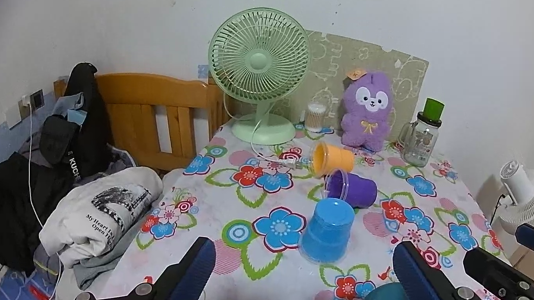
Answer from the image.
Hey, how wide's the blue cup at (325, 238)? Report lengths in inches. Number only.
2.3
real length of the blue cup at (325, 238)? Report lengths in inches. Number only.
3.7
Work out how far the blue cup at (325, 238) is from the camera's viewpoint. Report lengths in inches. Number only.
11.9
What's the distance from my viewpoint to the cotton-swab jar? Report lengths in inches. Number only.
25.9
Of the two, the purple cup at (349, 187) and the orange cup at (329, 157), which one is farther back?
orange cup
